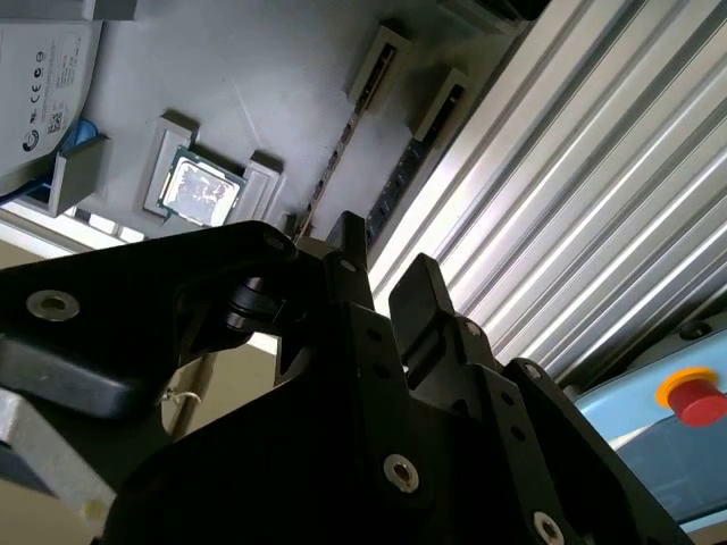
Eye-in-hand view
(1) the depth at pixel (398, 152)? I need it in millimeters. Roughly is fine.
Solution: 241
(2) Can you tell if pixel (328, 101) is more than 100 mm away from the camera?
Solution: Yes.
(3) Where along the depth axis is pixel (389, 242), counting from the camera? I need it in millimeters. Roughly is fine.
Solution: 272
